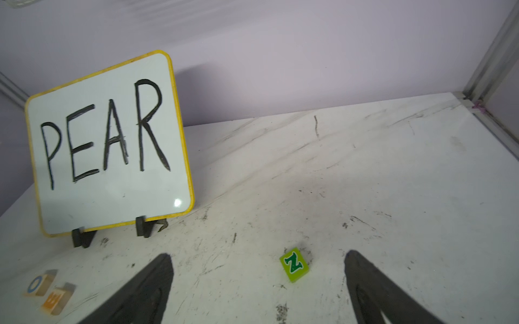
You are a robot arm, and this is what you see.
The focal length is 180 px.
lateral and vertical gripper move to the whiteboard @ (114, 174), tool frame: 271 mm to the left, 92 mm down.
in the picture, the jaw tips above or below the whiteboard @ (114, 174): Below.
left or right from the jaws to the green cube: Right.
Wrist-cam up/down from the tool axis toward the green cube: Down.
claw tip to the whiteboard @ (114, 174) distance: 367 mm.
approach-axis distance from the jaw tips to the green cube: 90 mm.
